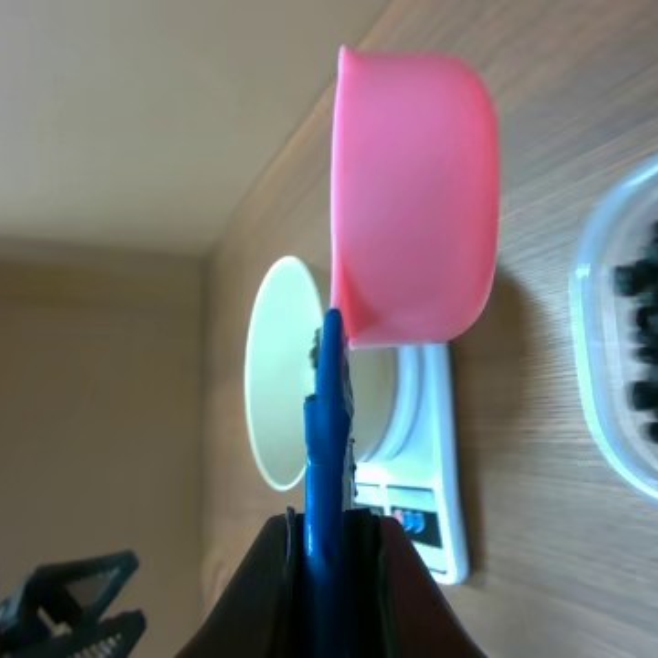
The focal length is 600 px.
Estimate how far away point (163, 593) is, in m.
1.09
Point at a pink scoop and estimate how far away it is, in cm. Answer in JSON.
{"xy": [413, 139], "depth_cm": 12.7}
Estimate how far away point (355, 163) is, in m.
0.13
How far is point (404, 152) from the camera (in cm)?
12.7
